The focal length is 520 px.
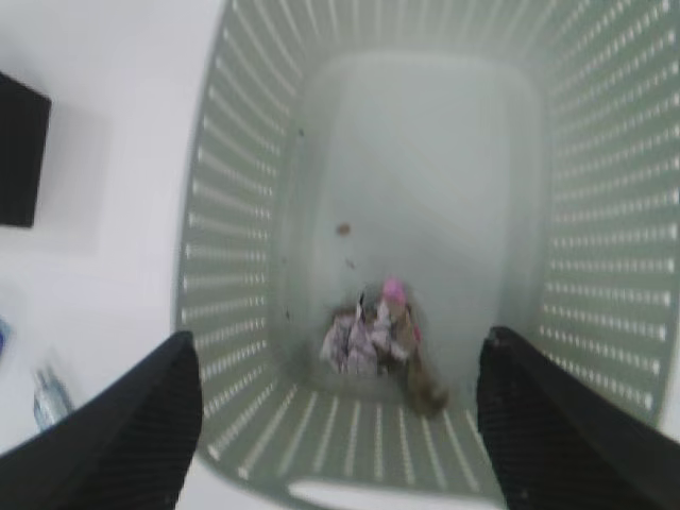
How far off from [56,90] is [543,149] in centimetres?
24.5

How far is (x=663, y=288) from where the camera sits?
16.5cm

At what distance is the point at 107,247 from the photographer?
10.27 inches

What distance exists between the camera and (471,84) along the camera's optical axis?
0.837 ft

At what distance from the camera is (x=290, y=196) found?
0.26m

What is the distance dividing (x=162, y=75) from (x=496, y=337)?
0.747 feet

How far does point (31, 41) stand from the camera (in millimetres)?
274

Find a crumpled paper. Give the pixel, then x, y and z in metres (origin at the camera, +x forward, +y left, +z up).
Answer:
(372, 336), at (0.237, -0.014, -0.046)

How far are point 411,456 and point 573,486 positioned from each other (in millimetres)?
127

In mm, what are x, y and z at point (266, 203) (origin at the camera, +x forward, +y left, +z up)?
(240, 35, 15)

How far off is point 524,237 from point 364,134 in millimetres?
91

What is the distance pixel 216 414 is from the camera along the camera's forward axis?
177 mm

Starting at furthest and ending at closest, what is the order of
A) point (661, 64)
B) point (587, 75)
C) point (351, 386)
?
point (351, 386)
point (587, 75)
point (661, 64)

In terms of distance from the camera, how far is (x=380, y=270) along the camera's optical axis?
25.0cm

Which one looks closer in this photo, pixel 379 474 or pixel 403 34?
pixel 379 474

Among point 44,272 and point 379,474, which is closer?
point 379,474

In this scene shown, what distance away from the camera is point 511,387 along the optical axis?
3.89 inches

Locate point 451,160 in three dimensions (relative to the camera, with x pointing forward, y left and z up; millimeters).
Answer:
(252, -53, 36)
